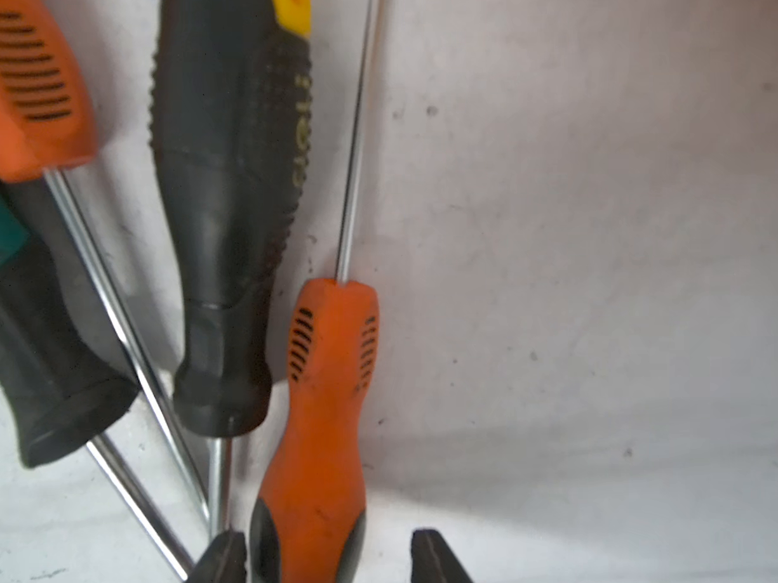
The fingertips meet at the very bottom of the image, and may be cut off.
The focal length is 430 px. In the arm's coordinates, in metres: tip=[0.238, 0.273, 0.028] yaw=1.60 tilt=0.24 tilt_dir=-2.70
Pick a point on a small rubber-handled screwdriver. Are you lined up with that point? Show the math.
Small rubber-handled screwdriver: at (314, 490)
Spot straight below the gripper: (332, 554)
Gap right in the picture ≈ -0.003 m
Gap up in the picture ≈ 0.019 m
Picture right, in the arm's axes = (cos(yaw), sin(yaw)) = (cos(1.60), sin(1.60)) = (-0.029, 1.000)
Picture up, in the arm's axes = (-sin(yaw), cos(yaw)) = (-1.000, -0.029)
Move = gap right × picture right + gap up × picture up = -0.003 × (-0.029, 1.000) + 0.019 × (-1.000, -0.029) = (-0.019, -0.004) m
New position = tip + move = (0.238, 0.273) + (-0.019, -0.004) = (0.219, 0.269) m
Distance to move = √((-0.019)² + (-0.004)²) = 0.019 m
Lined up (within 0.02 m)? 0.019 < 0.02, so yes
